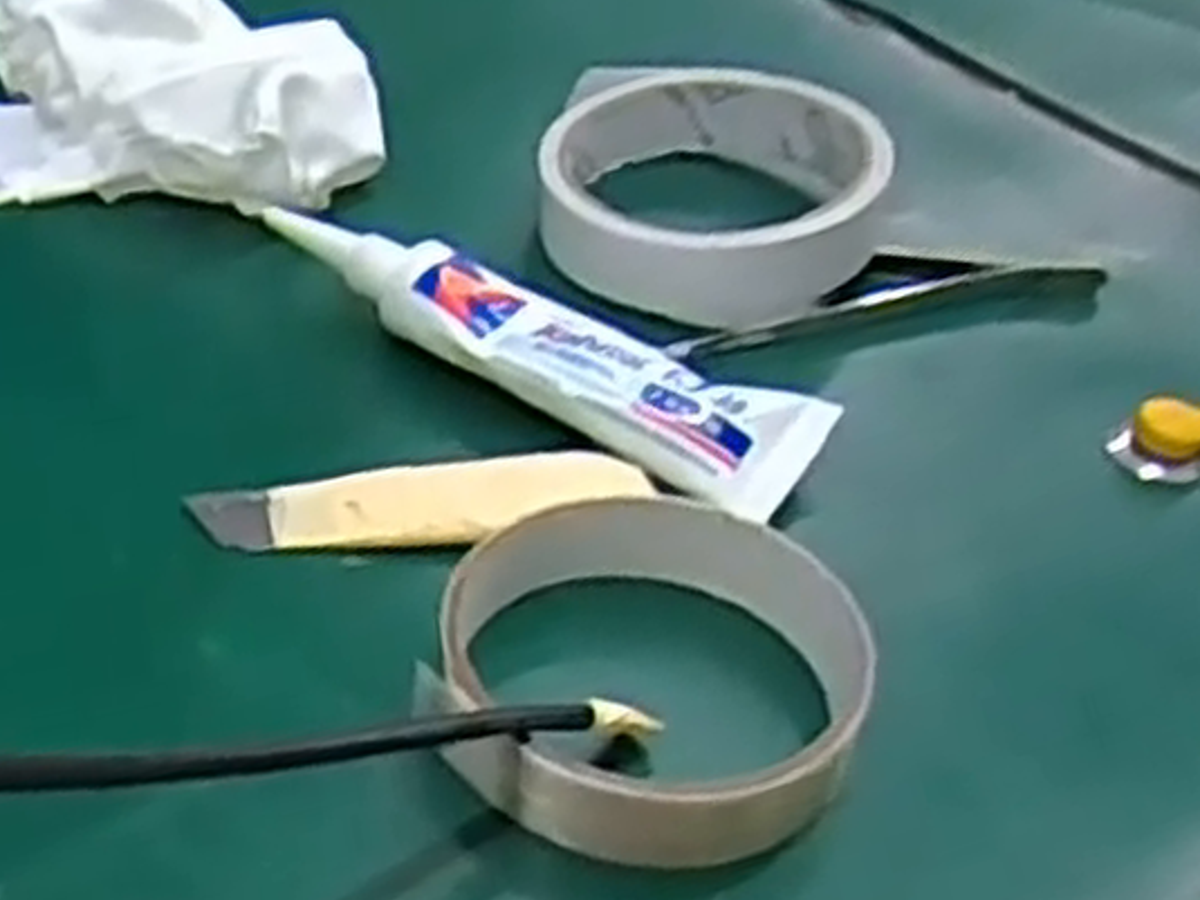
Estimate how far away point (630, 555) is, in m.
0.341
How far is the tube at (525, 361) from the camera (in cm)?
42.2
